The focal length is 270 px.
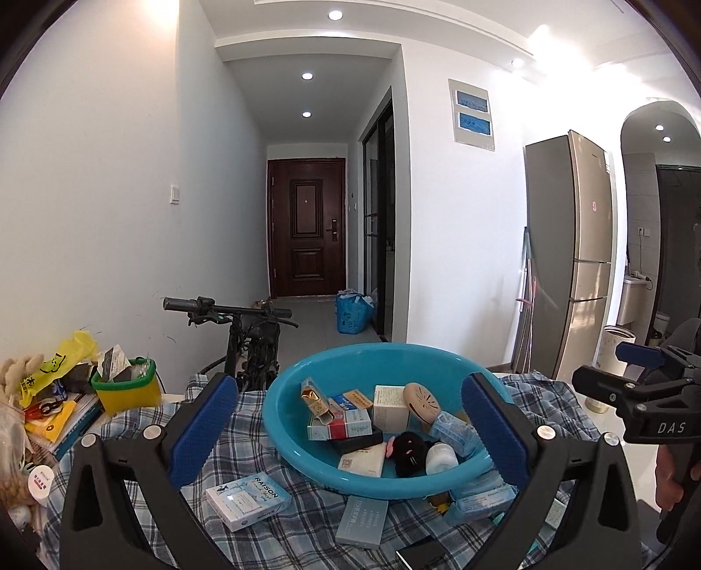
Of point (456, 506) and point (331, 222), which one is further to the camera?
point (331, 222)

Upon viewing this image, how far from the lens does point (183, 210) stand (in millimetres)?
1187

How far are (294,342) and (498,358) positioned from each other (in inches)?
73.63

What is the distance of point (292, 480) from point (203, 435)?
27.5cm

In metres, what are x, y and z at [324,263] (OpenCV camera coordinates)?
(-0.405, -0.512, 4.217)

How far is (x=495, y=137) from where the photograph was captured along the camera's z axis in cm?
142.6

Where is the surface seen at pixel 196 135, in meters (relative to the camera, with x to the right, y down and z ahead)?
(-0.900, -0.942, 1.185)

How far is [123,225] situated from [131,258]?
0.129 metres

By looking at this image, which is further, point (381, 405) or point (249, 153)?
point (249, 153)

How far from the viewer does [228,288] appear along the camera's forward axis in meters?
2.072

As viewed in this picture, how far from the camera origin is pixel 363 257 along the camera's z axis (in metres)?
3.311

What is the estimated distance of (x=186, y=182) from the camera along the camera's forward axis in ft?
3.839

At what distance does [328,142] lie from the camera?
374.8cm

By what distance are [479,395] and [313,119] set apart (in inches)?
139.84

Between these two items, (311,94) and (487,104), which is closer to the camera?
(487,104)

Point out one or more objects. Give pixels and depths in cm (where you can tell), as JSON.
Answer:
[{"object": "black plush toy", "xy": [408, 452], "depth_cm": 30.6}, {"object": "blue plastic basin", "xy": [307, 461], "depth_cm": 22.7}, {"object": "plaid cloth", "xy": [130, 422]}, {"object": "grey box", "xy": [362, 520], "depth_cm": 21.8}, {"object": "bicycle", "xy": [250, 333]}, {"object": "RAISON box", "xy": [248, 500], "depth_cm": 22.0}]

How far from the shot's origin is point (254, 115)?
248.3 centimetres

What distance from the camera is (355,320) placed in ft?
9.181
